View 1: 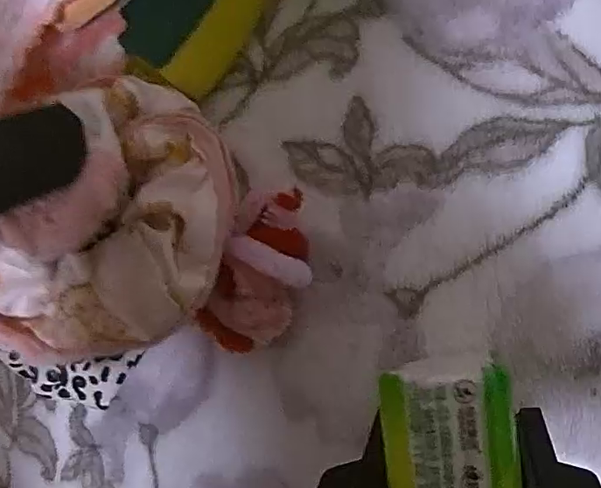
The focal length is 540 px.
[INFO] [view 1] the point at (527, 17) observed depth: 13 centimetres
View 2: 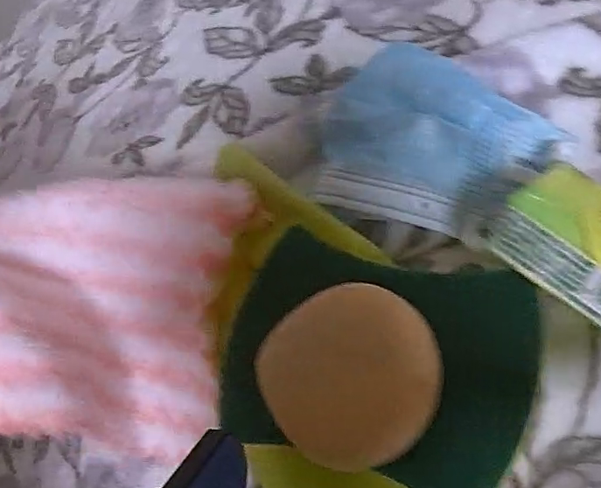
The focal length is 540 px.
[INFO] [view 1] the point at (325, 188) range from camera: 15 centimetres
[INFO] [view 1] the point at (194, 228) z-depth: 12 centimetres
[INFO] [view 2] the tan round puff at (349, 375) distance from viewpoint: 13 centimetres
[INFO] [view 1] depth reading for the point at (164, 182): 12 centimetres
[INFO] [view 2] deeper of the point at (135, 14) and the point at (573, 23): the point at (135, 14)
